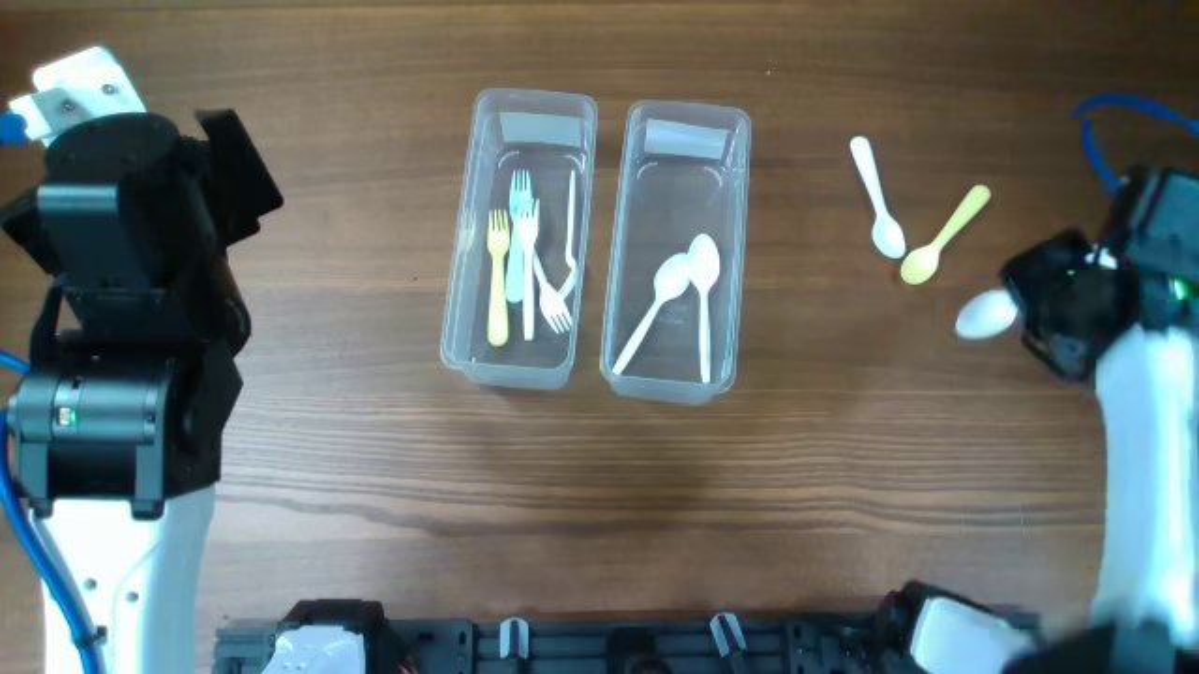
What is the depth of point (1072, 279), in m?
0.64
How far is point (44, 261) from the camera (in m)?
0.50
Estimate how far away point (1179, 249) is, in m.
0.56
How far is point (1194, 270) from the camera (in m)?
0.56
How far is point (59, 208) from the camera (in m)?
0.36
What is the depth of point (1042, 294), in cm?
67.5
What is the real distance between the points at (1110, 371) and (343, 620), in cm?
57.6
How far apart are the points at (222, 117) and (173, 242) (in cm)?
14.3
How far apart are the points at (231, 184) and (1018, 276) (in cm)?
58.8
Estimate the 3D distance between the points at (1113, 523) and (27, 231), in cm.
63.3
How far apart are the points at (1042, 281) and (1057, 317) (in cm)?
4.7
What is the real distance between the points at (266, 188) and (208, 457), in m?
0.20
